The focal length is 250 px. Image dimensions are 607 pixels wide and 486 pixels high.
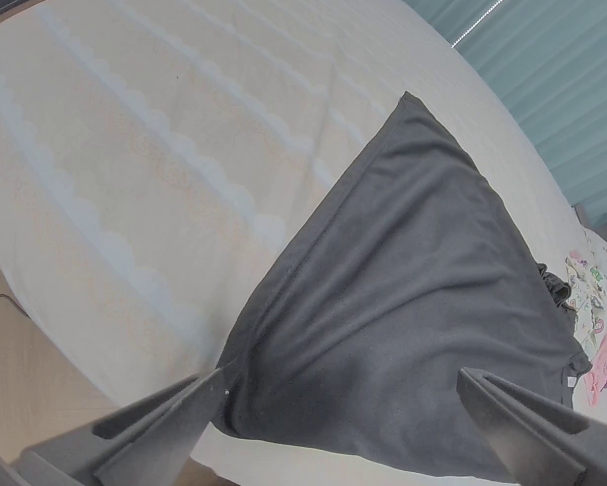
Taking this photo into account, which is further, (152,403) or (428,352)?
(428,352)

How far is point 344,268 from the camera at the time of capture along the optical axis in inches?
7.00

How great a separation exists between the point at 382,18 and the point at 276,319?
2.518 feet

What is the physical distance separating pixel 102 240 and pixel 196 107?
11.9cm

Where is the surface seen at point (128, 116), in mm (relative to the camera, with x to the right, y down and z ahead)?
(-126, -88, 154)

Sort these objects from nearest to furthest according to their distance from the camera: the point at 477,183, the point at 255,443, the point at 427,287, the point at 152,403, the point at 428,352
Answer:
the point at 152,403, the point at 255,443, the point at 428,352, the point at 427,287, the point at 477,183

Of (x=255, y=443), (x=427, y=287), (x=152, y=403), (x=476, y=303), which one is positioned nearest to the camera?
(x=152, y=403)

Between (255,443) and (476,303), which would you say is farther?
(476,303)

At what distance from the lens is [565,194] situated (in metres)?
1.183

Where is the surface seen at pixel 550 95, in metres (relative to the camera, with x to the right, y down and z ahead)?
(1.346, -0.863, 0.903)

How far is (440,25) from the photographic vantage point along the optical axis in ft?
3.416

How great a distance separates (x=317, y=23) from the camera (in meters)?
0.333

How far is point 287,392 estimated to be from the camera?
0.437 ft

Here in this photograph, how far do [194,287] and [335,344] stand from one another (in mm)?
91

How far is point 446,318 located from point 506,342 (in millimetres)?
124

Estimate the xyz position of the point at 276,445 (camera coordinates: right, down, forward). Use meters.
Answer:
(-0.019, 0.119, 0.127)

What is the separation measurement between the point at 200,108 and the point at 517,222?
0.525 meters

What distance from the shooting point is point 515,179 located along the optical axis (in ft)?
1.554

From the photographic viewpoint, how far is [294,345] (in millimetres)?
145

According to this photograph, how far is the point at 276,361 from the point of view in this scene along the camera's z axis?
0.137m

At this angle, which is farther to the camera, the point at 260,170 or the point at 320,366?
the point at 260,170

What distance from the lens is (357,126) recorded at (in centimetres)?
25.3

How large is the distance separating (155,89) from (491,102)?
1037 mm
